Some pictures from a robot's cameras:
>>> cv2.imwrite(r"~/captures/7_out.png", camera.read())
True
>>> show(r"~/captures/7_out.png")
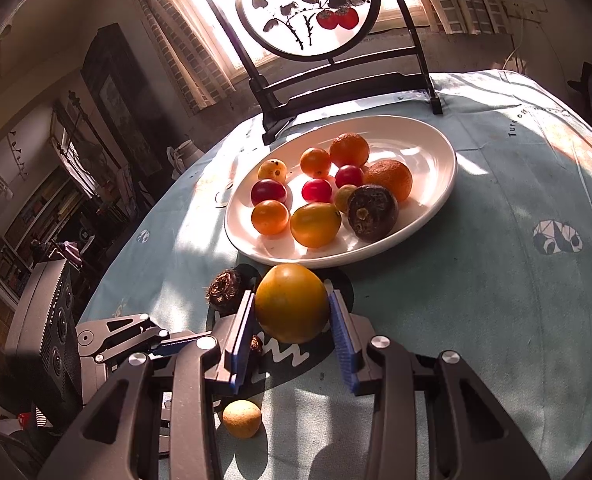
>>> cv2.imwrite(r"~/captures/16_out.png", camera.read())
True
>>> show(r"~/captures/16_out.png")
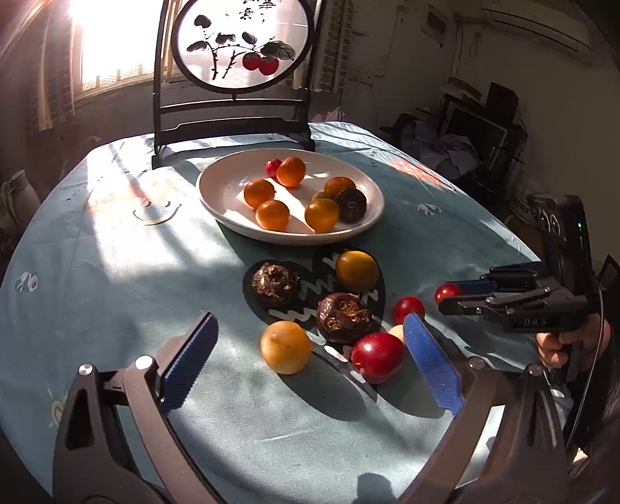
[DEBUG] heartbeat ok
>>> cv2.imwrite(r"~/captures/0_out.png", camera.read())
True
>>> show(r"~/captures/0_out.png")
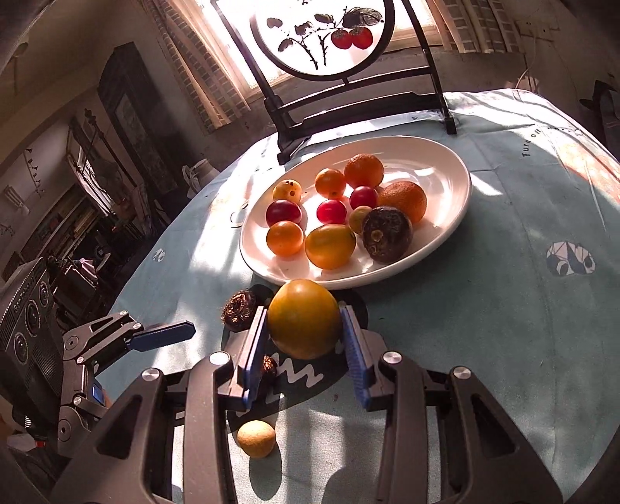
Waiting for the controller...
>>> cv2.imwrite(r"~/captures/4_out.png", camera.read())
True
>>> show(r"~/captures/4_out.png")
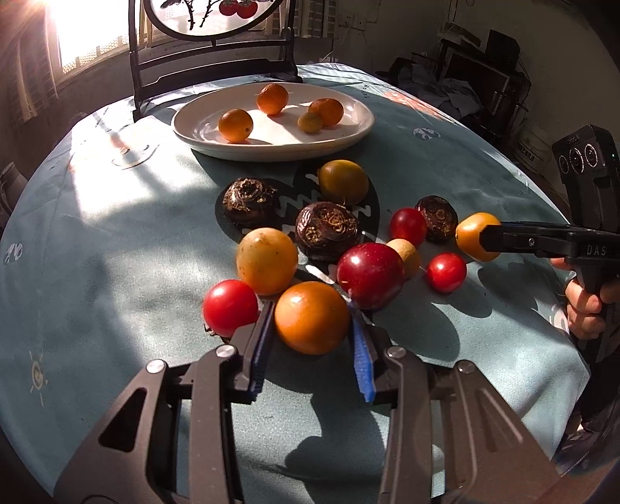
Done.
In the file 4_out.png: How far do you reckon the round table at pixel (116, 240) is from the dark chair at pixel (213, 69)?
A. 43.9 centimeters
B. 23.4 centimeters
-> A
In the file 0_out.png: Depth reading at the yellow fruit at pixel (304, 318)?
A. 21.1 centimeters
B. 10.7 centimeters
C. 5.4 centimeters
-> B
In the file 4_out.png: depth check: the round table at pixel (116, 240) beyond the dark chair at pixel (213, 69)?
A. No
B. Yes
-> A
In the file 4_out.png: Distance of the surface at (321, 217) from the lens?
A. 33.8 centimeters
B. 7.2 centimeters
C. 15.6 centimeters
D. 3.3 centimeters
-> C
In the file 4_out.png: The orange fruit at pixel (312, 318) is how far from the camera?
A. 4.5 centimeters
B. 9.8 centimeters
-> B
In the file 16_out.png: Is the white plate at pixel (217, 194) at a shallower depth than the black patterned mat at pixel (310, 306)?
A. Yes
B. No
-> B
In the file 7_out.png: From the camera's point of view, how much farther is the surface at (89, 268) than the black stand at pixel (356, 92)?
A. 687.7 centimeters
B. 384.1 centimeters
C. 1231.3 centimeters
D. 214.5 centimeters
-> D
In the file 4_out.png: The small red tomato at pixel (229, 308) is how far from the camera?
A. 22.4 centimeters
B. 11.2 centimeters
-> B
